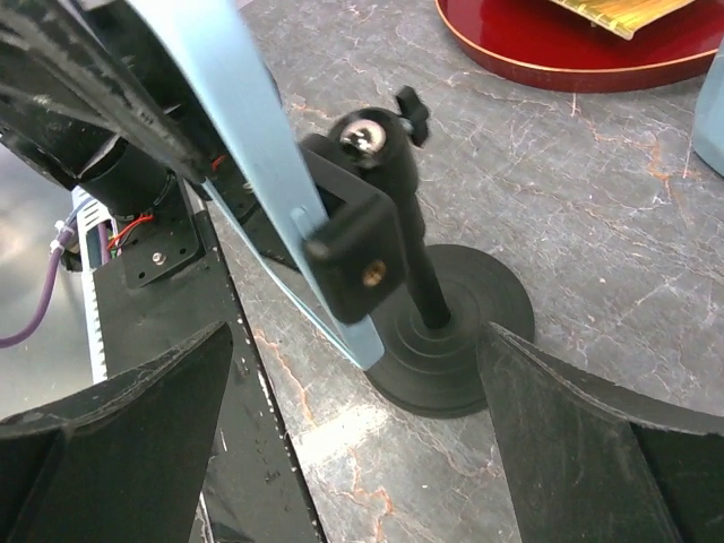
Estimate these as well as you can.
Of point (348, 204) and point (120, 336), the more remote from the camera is point (120, 336).
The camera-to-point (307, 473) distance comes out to two hundred sixty-seven millimetres.
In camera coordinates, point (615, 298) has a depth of two hundred sixty-three millimetres.
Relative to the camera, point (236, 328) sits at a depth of three hundred twenty-seven millimetres.
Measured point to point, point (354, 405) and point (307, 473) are forty-nine millimetres apart.
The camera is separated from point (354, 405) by two hundred seventy-eight millimetres.
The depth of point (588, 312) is two hundred sixty-four millimetres.
